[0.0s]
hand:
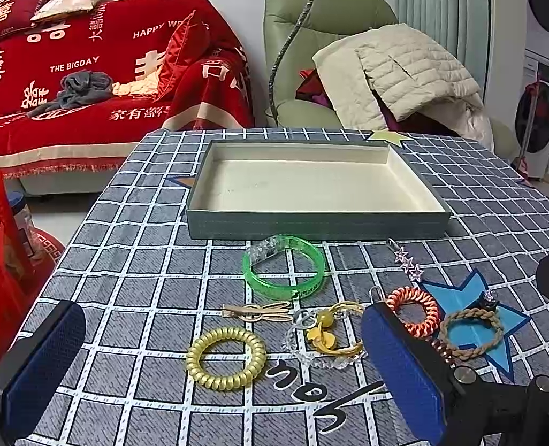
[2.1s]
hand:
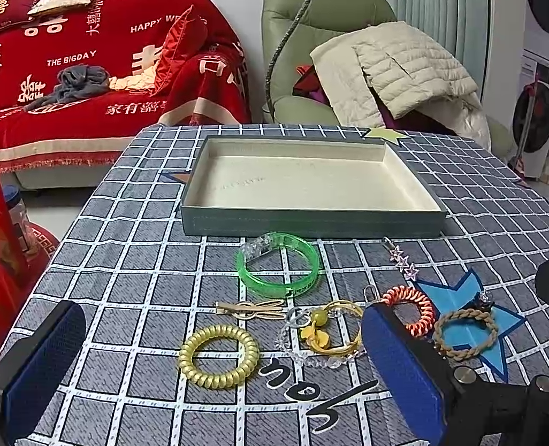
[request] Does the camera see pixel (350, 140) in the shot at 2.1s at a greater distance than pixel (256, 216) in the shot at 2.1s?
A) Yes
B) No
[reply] A
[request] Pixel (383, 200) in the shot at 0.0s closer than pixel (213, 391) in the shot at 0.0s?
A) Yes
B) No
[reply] B
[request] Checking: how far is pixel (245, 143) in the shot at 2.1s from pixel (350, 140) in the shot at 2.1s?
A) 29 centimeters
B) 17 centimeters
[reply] B
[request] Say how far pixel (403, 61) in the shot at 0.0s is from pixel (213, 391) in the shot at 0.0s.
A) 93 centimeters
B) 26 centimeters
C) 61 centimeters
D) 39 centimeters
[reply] A
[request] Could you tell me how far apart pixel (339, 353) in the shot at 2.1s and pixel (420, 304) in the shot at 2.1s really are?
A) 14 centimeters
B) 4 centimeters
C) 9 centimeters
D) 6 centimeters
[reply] C
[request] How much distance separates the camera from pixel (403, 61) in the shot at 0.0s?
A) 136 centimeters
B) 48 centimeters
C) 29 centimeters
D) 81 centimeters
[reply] D
